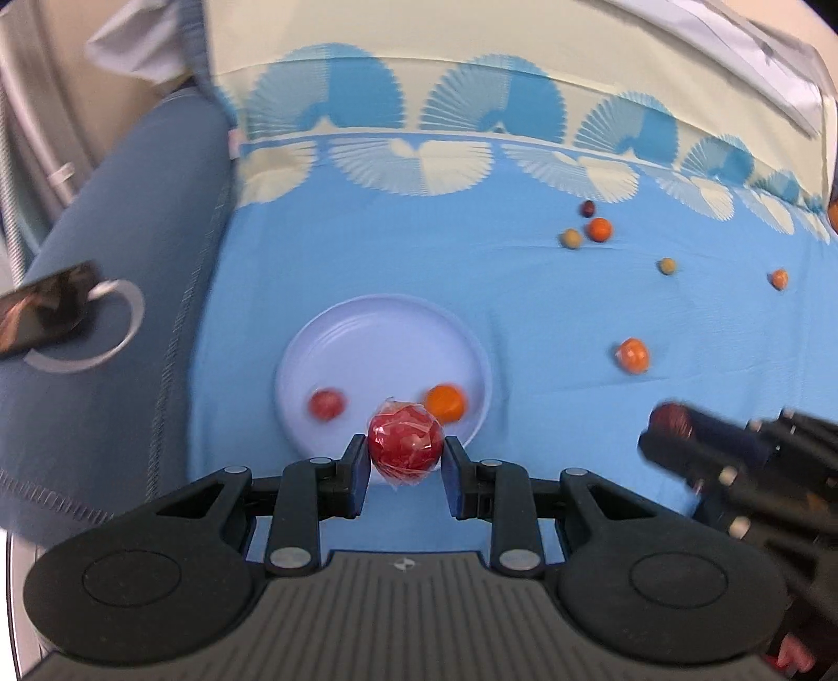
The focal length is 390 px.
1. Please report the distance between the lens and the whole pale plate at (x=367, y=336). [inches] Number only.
15.8
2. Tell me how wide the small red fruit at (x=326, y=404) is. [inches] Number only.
1.4
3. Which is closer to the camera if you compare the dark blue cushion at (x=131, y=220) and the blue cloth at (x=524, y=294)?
dark blue cushion
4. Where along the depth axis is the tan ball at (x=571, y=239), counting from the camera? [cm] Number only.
47.9
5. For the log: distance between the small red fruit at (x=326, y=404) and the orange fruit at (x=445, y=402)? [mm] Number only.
106
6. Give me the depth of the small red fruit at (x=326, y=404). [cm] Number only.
34.0
